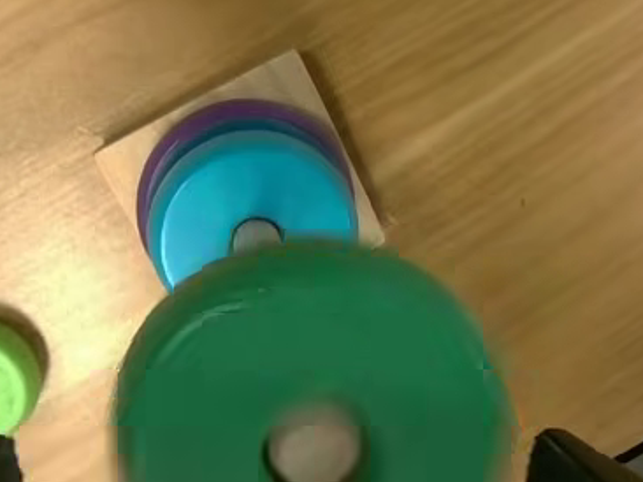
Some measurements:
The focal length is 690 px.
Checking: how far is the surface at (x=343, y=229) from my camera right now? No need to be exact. 20 centimetres
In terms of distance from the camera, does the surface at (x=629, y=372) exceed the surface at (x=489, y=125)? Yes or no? Yes
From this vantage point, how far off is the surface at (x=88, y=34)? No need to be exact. 25 centimetres
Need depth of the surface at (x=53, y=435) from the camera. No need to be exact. 29 centimetres
